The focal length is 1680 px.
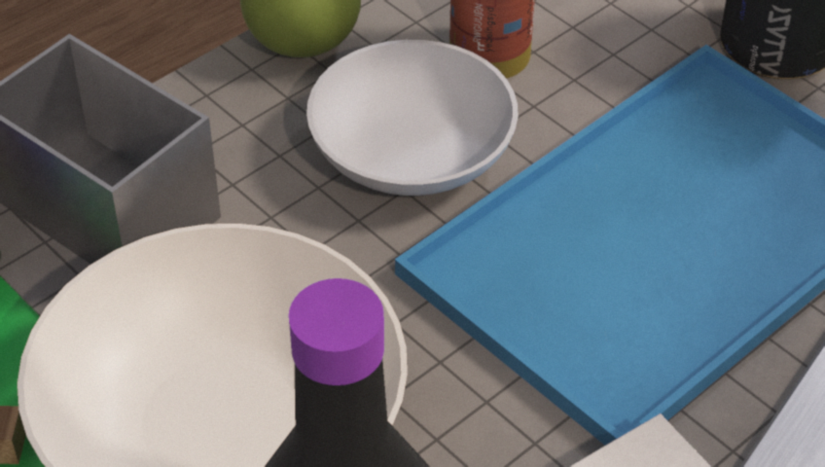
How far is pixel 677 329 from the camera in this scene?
2.983 feet

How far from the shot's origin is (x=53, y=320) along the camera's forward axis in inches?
33.82

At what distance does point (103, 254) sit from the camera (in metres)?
0.925

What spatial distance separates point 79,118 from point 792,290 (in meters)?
0.425

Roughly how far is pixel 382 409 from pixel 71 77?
0.480m

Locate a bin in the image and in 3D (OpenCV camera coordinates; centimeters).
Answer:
(107, 144), at (-18.2, -5.3, 100.2)

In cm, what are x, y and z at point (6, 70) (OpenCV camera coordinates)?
(-47.5, -19.1, 196.7)

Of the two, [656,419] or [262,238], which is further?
[262,238]

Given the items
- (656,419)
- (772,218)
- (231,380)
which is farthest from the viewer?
(772,218)

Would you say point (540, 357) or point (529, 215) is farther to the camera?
point (529, 215)

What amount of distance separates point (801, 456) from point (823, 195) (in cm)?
19.6

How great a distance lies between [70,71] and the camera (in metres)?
0.970

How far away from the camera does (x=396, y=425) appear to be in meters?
0.869

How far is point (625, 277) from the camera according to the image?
0.934m

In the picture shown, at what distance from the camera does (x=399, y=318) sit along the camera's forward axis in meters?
0.918

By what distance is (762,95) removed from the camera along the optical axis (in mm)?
1032

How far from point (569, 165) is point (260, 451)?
267mm

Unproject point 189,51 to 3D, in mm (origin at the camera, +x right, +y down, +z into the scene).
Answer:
(-264, -216, 1990)
